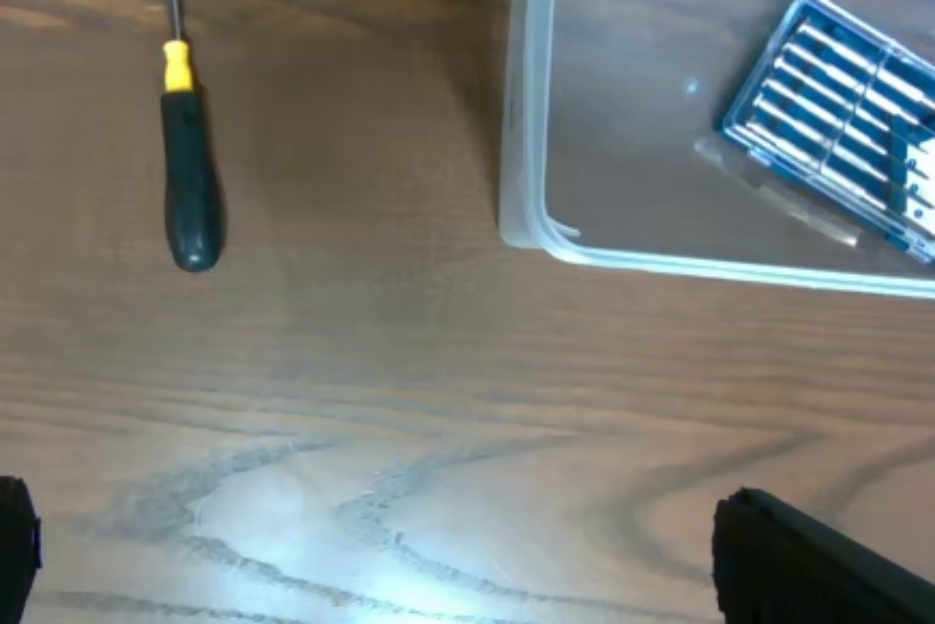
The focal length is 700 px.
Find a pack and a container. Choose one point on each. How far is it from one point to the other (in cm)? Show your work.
Pack: at (882, 129), depth ≈ 32.4 cm
Container: at (528, 146), depth ≈ 31.7 cm
Gap in the image plane ≈ 16.9 cm
Depth gap = 32.4 - 31.7 = 0.7 cm
Total distance = sqrt(gap in the image plane^2 + depth gap^2) = sqrt(16.9^2 + 0.7^2) = 16.9 cm
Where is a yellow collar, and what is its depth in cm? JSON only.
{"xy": [179, 67], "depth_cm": 30.5}
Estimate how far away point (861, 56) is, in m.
0.325
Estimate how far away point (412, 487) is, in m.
0.312
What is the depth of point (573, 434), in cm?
31.6
